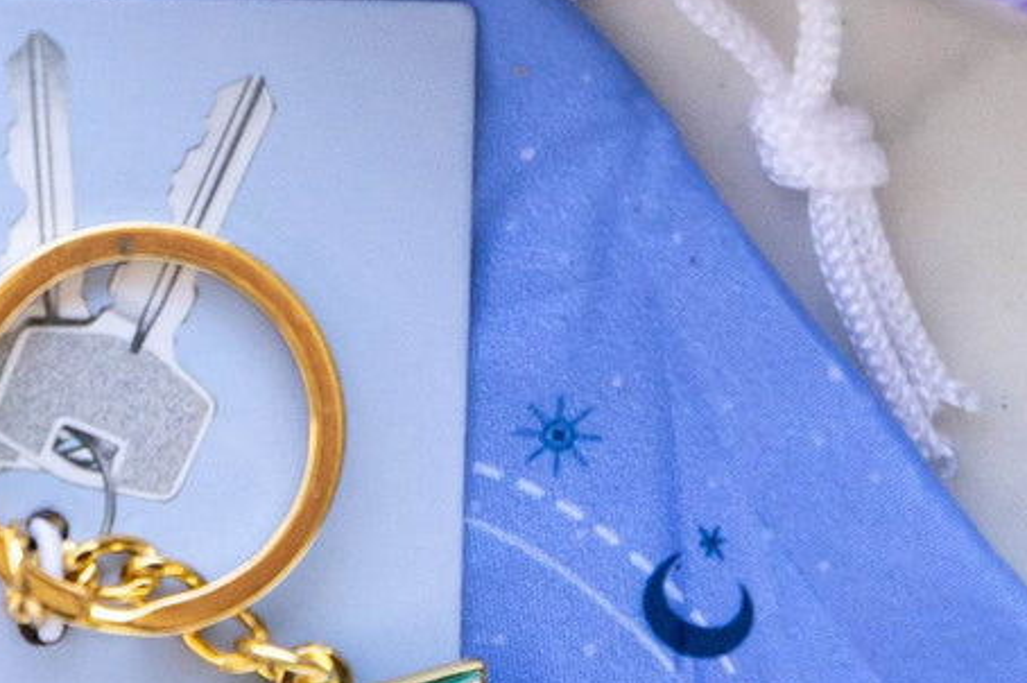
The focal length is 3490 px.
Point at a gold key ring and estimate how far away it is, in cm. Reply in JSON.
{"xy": [14, 537], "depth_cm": 26.9}
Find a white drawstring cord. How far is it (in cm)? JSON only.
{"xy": [781, 96], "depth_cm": 27.8}
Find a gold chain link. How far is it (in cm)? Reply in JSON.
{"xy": [173, 575], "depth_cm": 27.1}
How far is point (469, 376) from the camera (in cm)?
27.6
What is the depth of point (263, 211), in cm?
27.1
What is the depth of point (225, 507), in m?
0.273
